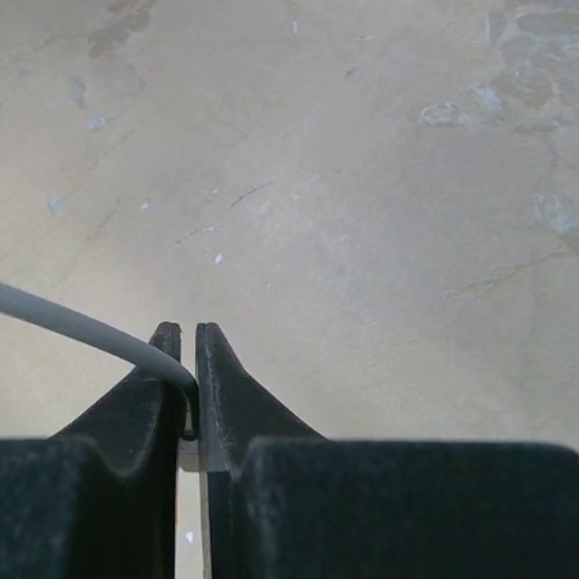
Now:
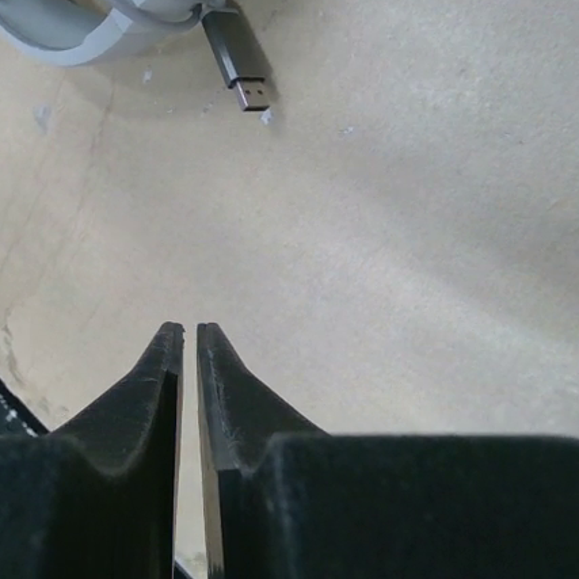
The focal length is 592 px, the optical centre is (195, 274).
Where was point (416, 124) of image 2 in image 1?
[308, 294]
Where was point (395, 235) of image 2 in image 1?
[278, 358]
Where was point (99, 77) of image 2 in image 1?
[108, 194]
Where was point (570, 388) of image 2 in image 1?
hidden
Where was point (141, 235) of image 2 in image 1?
[105, 312]
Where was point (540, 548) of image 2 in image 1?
on the gripper
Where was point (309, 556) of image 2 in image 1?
on the gripper
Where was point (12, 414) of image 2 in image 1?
out of view
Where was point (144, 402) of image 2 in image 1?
on the gripper
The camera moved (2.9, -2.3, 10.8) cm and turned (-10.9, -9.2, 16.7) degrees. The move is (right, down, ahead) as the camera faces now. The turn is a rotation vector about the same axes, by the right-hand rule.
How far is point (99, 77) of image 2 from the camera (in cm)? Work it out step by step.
In image 1: (108, 194)
Lens distortion: small
Corrected for the turn = (108, 194) rotated by (10.9, 9.2, -16.7) degrees = (165, 94)
Shift in x = 165 - 99 = 66 px
Pixels from centre = 165 - 195 = -30 px
Depth = (focal length * move right - pixels from centre * move ahead) / shift = (592 * 2.9 - (-30) * 10.8) / 66 = (1716.8 - (-324)) / 66 = 2040.8 / 66 = 30.9 cm
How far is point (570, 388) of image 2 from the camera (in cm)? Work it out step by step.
In image 1: hidden, so can't triangulate
Depth: about 18.8 cm
